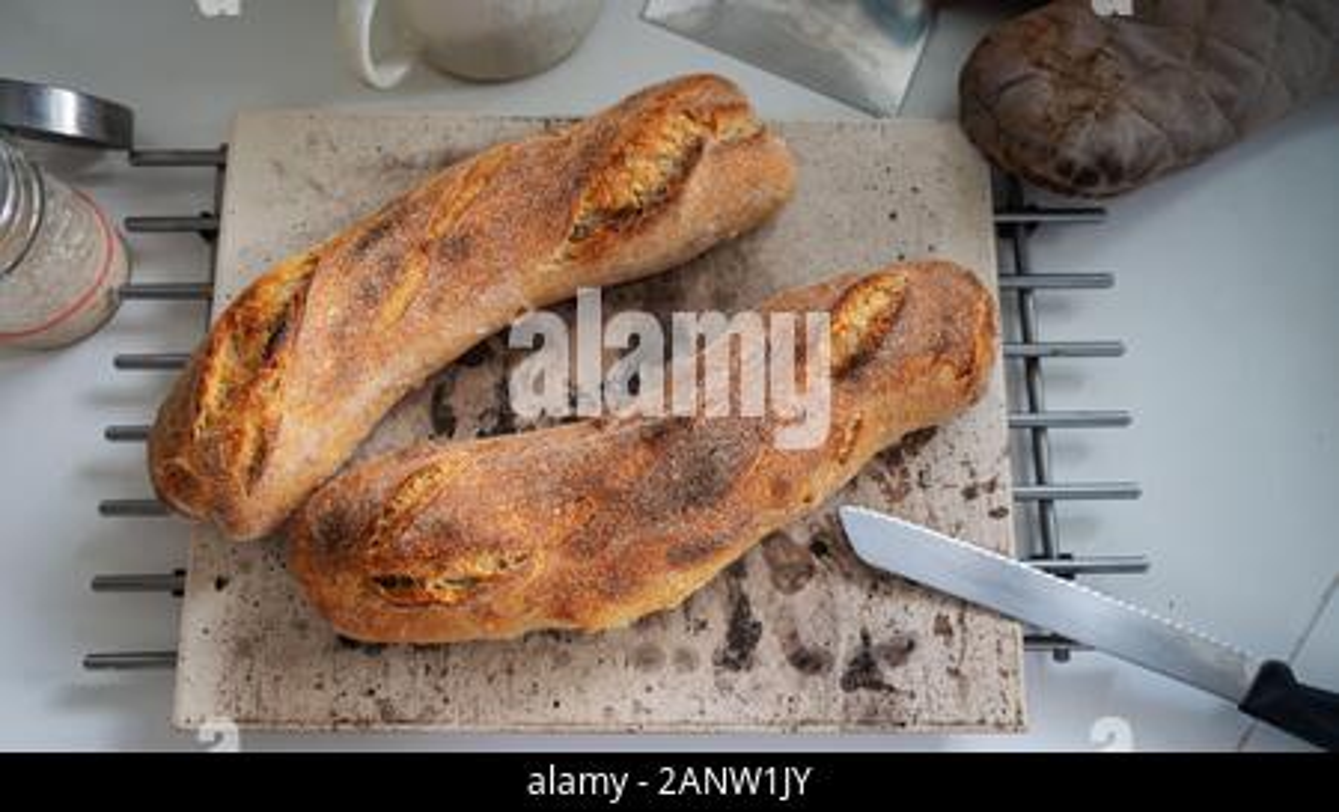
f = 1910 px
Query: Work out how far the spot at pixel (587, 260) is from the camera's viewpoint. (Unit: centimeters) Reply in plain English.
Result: The spot at pixel (587, 260) lies at roughly 87.3 cm from the camera.
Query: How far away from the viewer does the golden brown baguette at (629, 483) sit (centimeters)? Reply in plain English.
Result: Looking through the camera, the golden brown baguette at (629, 483) is about 82.9 cm away.
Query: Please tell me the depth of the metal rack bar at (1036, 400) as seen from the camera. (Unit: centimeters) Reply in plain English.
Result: Along the camera's viewing axis, the metal rack bar at (1036, 400) is 92.2 cm out.
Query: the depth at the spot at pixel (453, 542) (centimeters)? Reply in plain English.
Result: The spot at pixel (453, 542) appears at a camera distance of 81.3 cm.
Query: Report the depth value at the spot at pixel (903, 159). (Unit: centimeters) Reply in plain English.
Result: The spot at pixel (903, 159) lies at roughly 93.4 cm from the camera.
